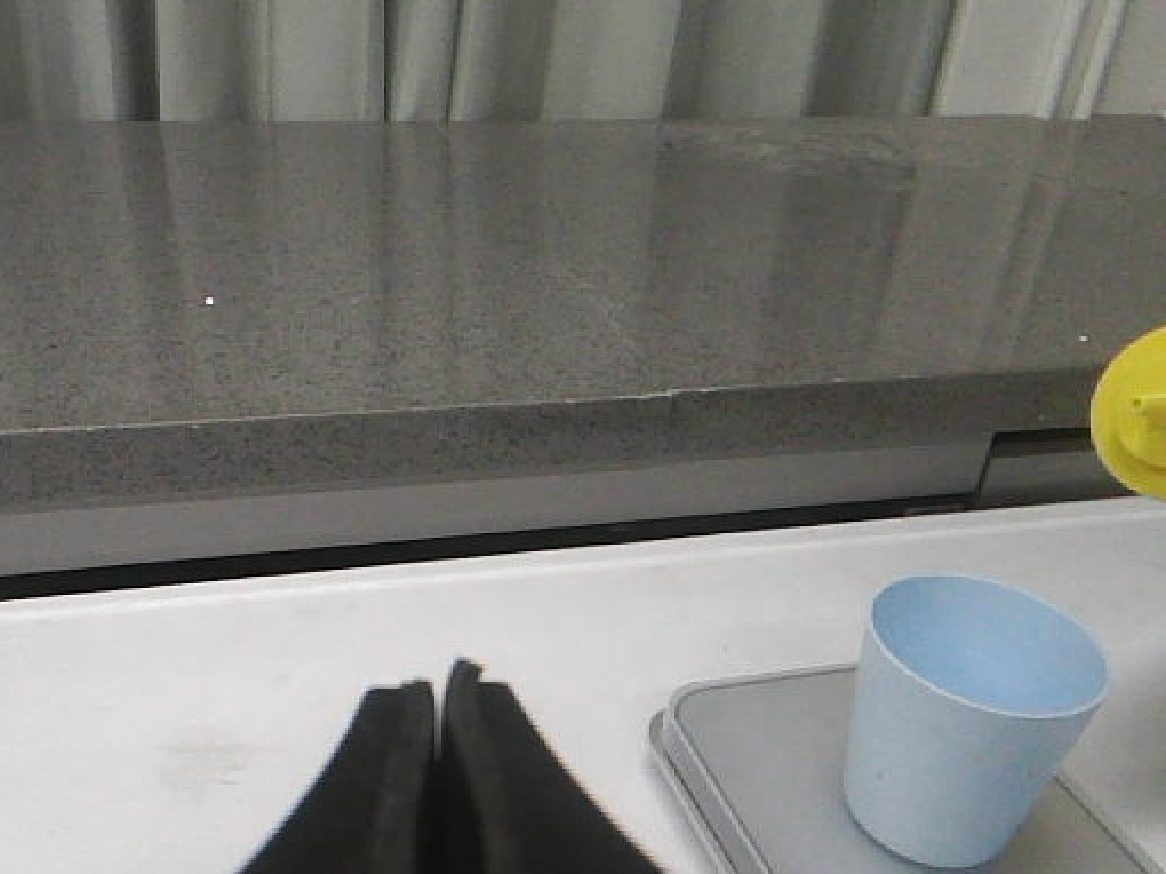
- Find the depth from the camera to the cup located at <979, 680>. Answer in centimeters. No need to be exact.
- around 40 centimeters
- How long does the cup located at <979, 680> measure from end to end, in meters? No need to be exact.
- around 0.10 meters
